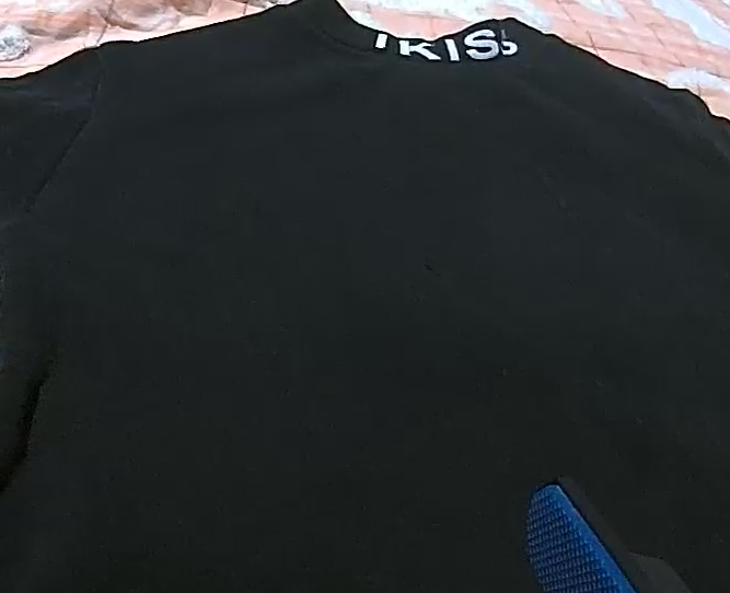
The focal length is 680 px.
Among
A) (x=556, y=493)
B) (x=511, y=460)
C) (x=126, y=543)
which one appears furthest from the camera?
(x=511, y=460)

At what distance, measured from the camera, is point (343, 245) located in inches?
9.72

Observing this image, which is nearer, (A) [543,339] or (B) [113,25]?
(A) [543,339]

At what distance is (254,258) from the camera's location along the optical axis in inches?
9.31

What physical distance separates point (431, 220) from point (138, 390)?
13.0 centimetres

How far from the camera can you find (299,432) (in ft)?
0.659

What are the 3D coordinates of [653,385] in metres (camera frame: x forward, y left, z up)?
(0.240, -0.111, -0.033)

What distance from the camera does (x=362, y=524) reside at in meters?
0.187

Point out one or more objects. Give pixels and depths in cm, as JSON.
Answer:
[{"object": "sweater", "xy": [358, 373], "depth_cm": 21.8}]

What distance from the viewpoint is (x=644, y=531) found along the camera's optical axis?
0.202 meters

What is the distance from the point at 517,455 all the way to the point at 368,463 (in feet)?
0.164

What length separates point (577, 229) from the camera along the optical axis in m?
0.283

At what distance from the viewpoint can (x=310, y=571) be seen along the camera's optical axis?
175 mm

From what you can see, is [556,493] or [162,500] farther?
[162,500]

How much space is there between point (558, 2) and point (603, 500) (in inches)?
16.39

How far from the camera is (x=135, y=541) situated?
0.168m

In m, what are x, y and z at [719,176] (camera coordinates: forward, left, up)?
(0.334, -0.199, 0.065)

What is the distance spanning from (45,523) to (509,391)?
0.503 ft
